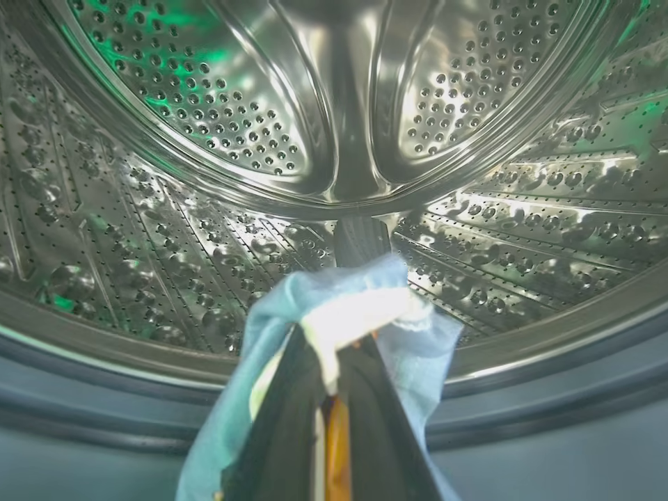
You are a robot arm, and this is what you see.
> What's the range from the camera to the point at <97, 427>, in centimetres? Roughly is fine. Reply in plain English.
The estimated depth of the point at <97, 427> from the camera is 14 centimetres.
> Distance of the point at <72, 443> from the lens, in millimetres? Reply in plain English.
Along the camera's viewing axis, the point at <72, 443> is 131 millimetres out.
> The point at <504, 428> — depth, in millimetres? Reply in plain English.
The camera is separated from the point at <504, 428> by 152 millimetres.
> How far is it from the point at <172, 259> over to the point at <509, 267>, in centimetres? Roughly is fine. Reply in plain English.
The distance separating the point at <172, 259> and the point at <509, 267> is roughly 31 centimetres.
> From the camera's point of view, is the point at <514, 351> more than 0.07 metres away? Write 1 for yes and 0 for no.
1
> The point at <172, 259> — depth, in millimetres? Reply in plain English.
From the viewpoint of this photo, the point at <172, 259> is 332 millimetres away.
